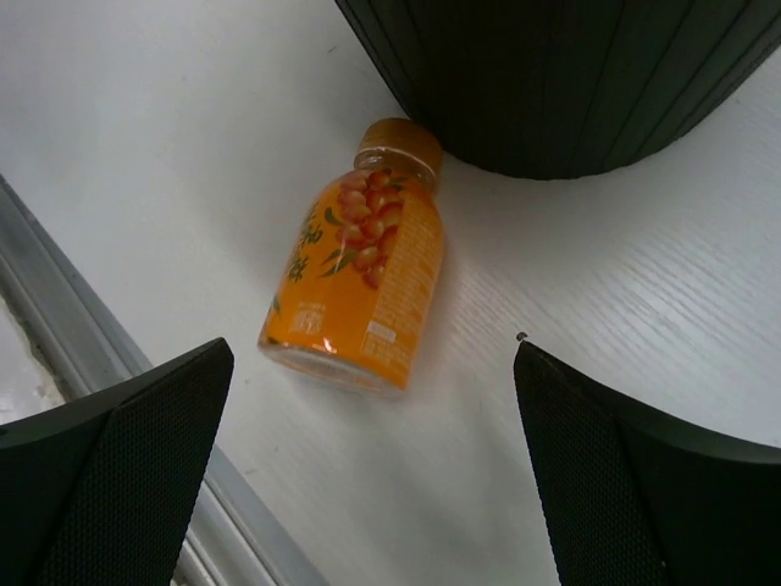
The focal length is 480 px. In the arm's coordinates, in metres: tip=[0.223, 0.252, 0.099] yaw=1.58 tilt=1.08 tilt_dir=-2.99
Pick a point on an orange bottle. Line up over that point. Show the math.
Orange bottle: at (360, 281)
Spot straight below the gripper: (392, 358)
Gap right in the image ≈ -0.010 m
Gap up in the image ≈ 0.027 m
Image right, in the arm's axes = (cos(yaw), sin(yaw)) = (cos(1.58), sin(1.58)) = (-0.009, 1.000)
Image up, in the arm's axes = (-sin(yaw), cos(yaw)) = (-1.000, -0.009)
Move = gap right × image right + gap up × image up = -0.010 × (-0.009, 1.000) + 0.027 × (-1.000, -0.009) = (-0.027, -0.010) m
Target = tip + move = (0.223, 0.252) + (-0.027, -0.010) = (0.196, 0.242) m
Distance to move = √((-0.027)² + (-0.010)²) = 0.029 m
Lined up already (within 0.02 m)? 0.029 ≥ 0.02, so no
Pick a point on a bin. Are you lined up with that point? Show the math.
Bin: at (561, 73)
Spot straight below the gripper: (392, 358)
Gap right in the image ≈ 0.061 m
Gap up in the image ≈ 0.079 m
Image right, in the arm's axes = (cos(yaw), sin(yaw)) = (cos(1.58), sin(1.58)) = (-0.009, 1.000)
Image up, in the arm's axes = (-sin(yaw), cos(yaw)) = (-1.000, -0.009)
Move = gap right × image right + gap up × image up = 0.061 × (-0.009, 1.000) + 0.079 × (-1.000, -0.009) = (-0.080, 0.060) m
Target = tip + move = (0.223, 0.252) + (-0.080, 0.060) = (0.143, 0.312) m
Distance to move = √((-0.080)² + 0.060²) = 0.100 m
Lined up (within 0.02 m)? 0.100 ≥ 0.02, so no
